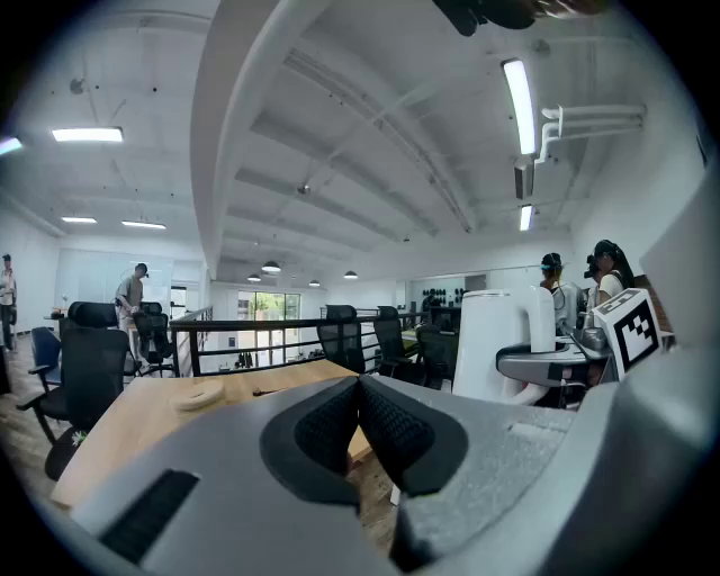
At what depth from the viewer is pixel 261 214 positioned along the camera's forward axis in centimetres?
400.6

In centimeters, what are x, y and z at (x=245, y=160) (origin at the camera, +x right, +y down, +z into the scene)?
(-203.7, -228.0, 226.1)

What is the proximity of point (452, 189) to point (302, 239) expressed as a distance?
453.5 cm

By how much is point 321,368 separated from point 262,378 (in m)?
0.38

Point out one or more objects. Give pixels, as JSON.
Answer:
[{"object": "kettle", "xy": [501, 343]}]

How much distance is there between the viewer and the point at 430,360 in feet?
3.90

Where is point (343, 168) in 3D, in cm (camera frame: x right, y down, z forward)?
(-28.5, -212.2, 263.8)

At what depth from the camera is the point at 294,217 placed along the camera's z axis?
14.286ft

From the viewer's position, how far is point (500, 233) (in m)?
4.15

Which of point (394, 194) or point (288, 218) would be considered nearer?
point (394, 194)

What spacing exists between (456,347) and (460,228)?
204.56 inches

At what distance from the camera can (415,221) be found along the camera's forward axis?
4.33 meters

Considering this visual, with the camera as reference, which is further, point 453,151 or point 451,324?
point 453,151

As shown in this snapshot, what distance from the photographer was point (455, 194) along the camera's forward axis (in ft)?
9.63

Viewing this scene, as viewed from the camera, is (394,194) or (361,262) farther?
(361,262)

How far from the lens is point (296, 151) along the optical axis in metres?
2.27

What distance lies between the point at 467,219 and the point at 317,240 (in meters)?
4.56

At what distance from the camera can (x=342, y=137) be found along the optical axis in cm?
209.3
